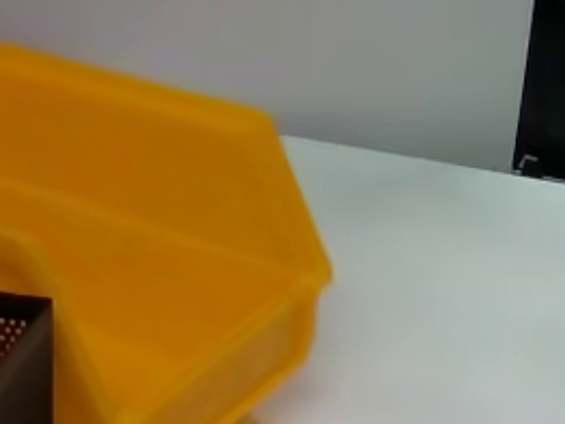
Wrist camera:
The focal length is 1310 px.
- Range to the point at x=340, y=115, in millimetres? No need to be exact.
- about 821mm
- How far into the scene is the point at x=370, y=295, counting from the camera, in millimetres? No need to be exact.
- about 630mm
- The point at x=224, y=410 — depth, in millimetres? No need to be exact.
- about 478mm
- Tell me which of the point at x=508, y=16 and the point at x=383, y=257 is more distant from the lens.
- the point at x=508, y=16
- depth of the point at x=273, y=239
Give it in millimetres. No need to be exact.
- about 520mm
